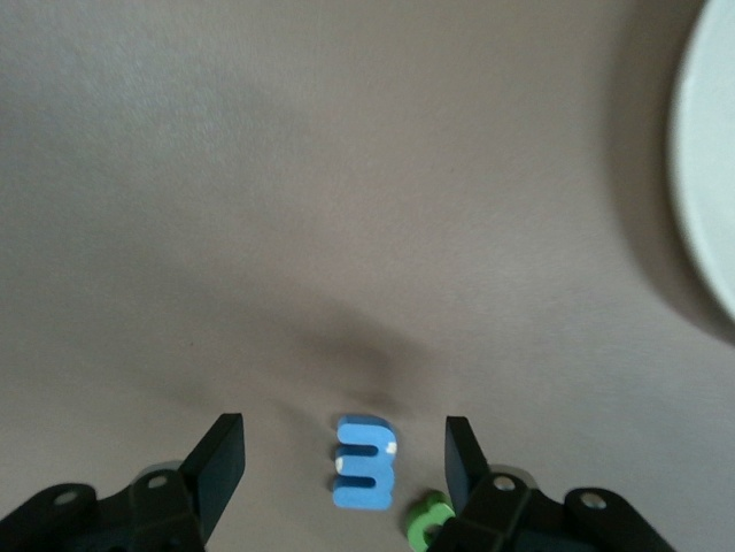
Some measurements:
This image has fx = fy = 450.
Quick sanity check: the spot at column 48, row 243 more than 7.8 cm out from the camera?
Yes
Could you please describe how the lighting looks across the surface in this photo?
The lighting is dim and uneven, with soft shadows on the surface.
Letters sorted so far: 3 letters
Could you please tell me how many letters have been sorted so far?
3 letters
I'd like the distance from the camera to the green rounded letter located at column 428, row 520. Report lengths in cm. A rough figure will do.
18
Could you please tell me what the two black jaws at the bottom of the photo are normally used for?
Gripping and picking up objects
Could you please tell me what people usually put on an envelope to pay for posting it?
A postage stamp
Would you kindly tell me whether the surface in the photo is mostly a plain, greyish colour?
Yes, the surface is mostly a plain greyish colour.
